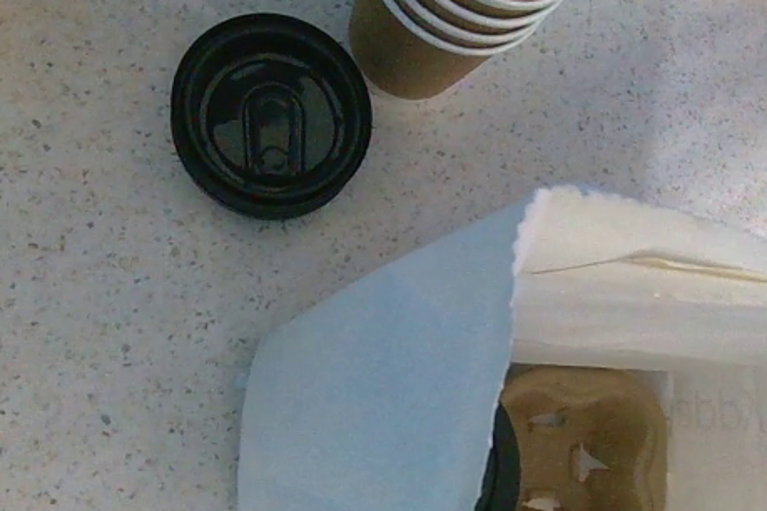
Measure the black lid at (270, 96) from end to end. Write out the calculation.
Real size ≈ 9.3 cm
Edge pixels: (270, 14), (270, 217)
Apparent size = 217 - 14 = 203 px
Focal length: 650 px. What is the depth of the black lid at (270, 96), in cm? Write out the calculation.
Distance = focal length × real size / apparent size = 650 × 9.3 / 203 = 29.8 cm
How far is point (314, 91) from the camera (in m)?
0.320
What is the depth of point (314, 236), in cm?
34.4
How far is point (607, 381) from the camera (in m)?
0.273
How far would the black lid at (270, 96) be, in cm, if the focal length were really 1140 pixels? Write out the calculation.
Distance = focal length × real size / apparent size = 1140 × 9.3 / 203 = 52.2 cm
